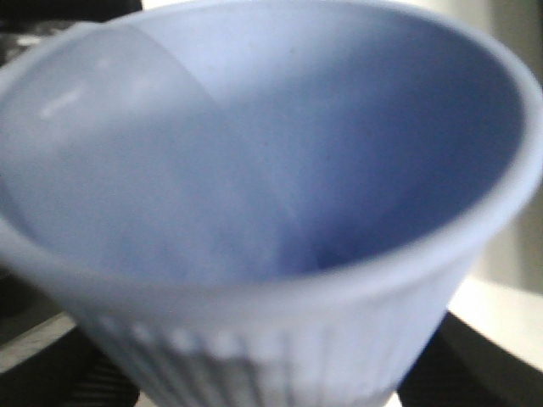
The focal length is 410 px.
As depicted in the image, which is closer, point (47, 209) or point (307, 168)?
point (47, 209)

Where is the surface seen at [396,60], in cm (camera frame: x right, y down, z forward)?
(2.9, -3.2, 9.9)

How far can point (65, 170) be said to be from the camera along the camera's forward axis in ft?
0.306

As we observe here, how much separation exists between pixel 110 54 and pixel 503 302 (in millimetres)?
358

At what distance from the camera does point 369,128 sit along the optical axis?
0.368 ft

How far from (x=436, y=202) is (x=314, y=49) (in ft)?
0.163

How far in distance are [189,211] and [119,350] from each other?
3.00 inches

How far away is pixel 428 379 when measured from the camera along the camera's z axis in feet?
0.284

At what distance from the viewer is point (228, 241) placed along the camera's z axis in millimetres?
147

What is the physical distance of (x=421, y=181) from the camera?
10.2cm

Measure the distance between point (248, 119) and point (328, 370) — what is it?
82mm

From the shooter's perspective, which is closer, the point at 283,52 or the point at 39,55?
the point at 39,55

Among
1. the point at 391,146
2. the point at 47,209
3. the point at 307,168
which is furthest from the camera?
the point at 307,168

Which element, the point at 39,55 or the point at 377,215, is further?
the point at 377,215

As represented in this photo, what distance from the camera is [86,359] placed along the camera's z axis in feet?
0.254

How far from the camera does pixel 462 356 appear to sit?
0.076 meters

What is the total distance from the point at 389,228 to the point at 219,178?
2.19 inches

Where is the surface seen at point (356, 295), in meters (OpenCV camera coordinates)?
(0.010, 0.012, 0.049)

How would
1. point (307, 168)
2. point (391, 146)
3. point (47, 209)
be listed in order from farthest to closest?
point (307, 168) > point (391, 146) > point (47, 209)

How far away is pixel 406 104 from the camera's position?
3.97 inches

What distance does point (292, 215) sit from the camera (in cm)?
14.4

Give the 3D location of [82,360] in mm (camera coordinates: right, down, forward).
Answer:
(-35, 31, 77)
